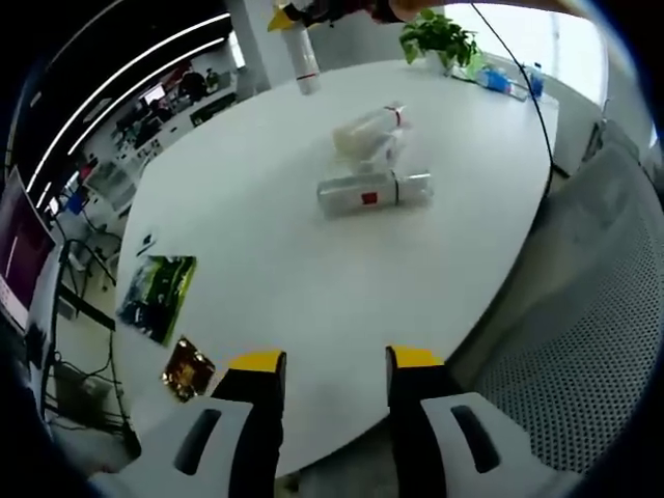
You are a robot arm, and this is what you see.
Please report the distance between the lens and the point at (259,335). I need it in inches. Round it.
7 inches.
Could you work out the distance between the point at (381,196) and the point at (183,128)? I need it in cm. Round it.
228 centimeters.
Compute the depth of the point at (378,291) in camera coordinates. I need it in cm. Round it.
18 centimeters.
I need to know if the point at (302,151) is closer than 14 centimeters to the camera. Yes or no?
No.
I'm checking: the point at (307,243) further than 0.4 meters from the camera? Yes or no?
No.
